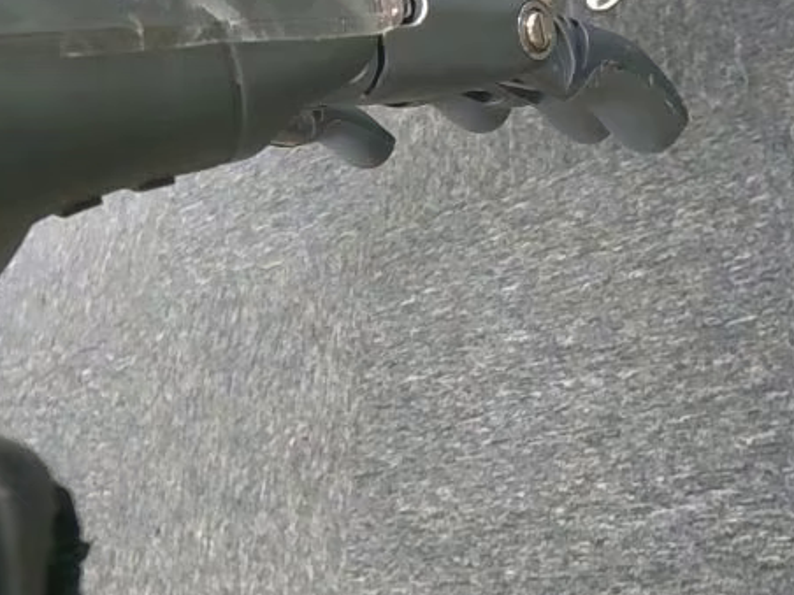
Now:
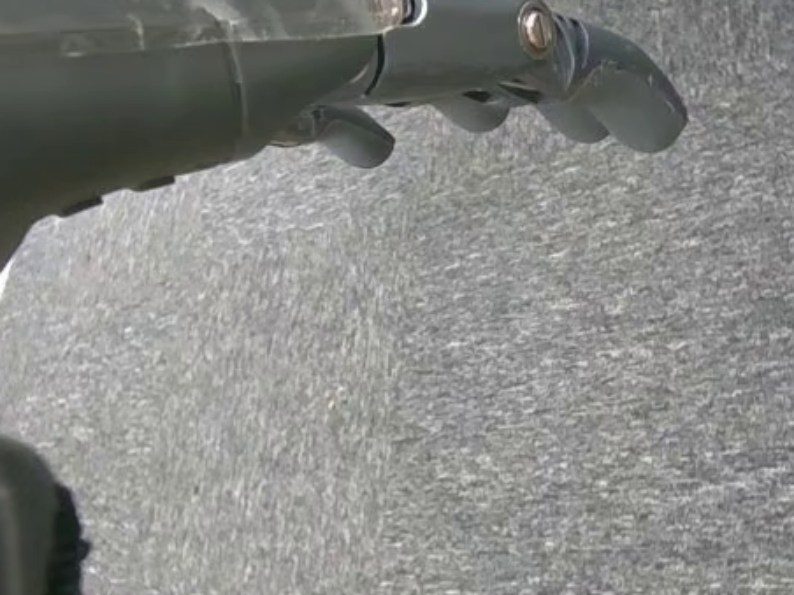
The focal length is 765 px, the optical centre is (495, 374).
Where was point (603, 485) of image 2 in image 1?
[560, 512]
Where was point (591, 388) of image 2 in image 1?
[545, 418]
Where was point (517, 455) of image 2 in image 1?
[476, 486]
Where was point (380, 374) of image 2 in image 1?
[339, 410]
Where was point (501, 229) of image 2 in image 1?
[455, 264]
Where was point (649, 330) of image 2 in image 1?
[599, 360]
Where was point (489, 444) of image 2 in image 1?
[448, 476]
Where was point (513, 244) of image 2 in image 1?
[467, 279]
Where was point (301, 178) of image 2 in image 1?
[257, 217]
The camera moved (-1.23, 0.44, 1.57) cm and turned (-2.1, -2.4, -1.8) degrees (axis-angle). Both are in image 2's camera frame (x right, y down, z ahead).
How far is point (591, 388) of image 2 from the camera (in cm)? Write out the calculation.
Match in image 1: (545, 418)
Lens distortion: small
With the camera's turn undone = (545, 418) rotated by (2.1, 2.4, 1.8) degrees = (576, 392)
Disparity in x = 576 − 591 = -15 px
Pixels from centre = 576 − 495 = 81 px
Depth = (focal length × move right − pixels from centre × move ahead) / disparity = (765 × (-1.23) − 81 × 1.57) / (-15) = (-940.95 − 127.17) / (-15) = -1068.12 / (-15) = 71.2 cm
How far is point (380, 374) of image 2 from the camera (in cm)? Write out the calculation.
Match in image 1: (339, 410)
Lens distortion: small
With the camera's turn undone = (339, 410) rotated by (2.1, 2.4, 1.8) degrees = (372, 377)
Disparity in x = 372 − 380 = -8 px, too small to triangulate
Depth by eye ≈ 89.5 cm
